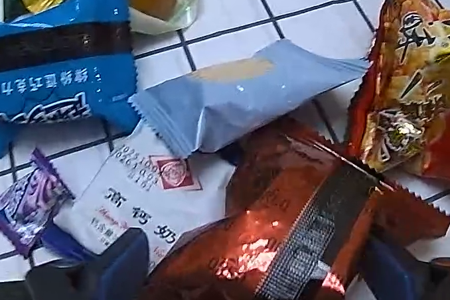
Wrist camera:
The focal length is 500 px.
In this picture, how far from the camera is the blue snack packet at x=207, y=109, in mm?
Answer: About 175 millimetres
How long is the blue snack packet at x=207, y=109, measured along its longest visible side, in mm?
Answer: About 82 millimetres
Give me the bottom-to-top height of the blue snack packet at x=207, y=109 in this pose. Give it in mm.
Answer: About 42 millimetres
